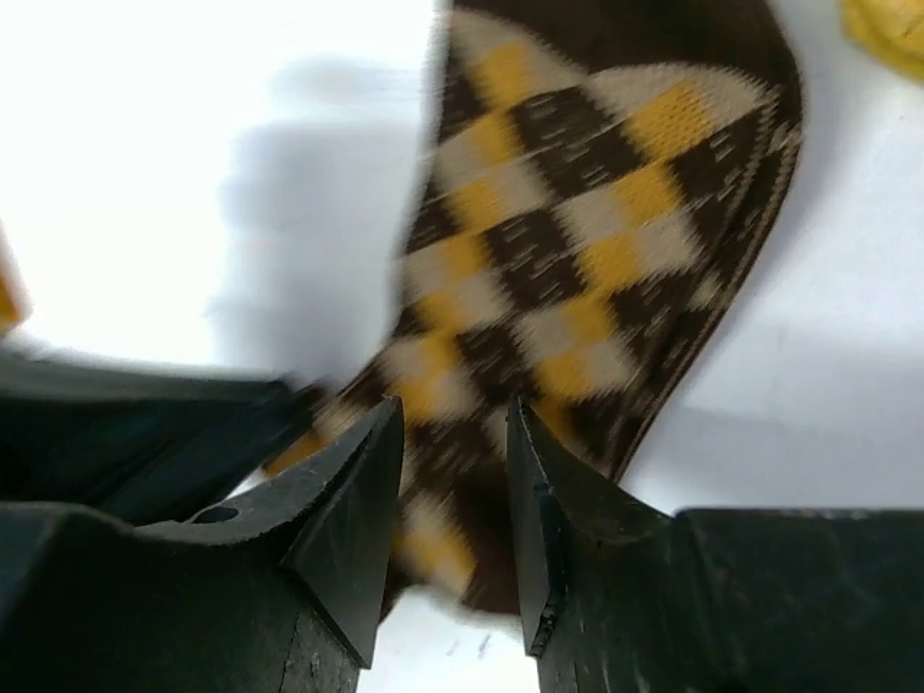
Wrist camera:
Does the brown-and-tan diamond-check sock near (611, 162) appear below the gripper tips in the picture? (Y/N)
N.
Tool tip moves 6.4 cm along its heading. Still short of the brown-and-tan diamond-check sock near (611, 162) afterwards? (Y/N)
N.
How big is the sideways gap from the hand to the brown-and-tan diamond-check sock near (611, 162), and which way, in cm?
Around 3.6 cm to the right.
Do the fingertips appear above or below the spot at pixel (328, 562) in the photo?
In the photo, the fingertips are above the spot at pixel (328, 562).
